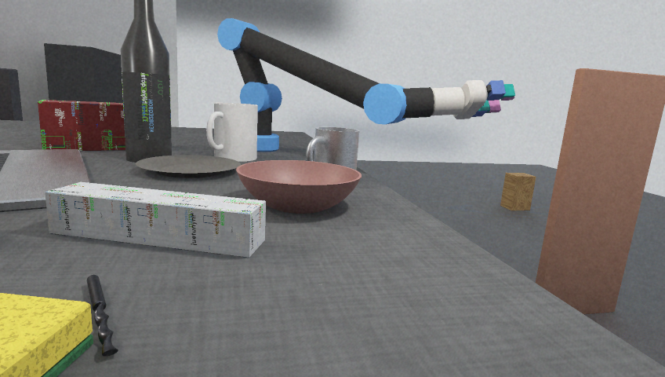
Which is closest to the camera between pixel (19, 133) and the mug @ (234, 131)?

Closer: the mug @ (234, 131)

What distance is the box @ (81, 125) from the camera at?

77.8 cm or so.

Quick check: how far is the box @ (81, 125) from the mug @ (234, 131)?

About 28.9 cm apart.

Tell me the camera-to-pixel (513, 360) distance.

The camera is 23.3 cm from pixel (513, 360).

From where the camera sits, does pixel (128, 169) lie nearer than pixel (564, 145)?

yes

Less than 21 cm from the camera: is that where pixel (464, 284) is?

no

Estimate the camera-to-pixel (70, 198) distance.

Pixel (70, 198) sits about 36.0 cm away.

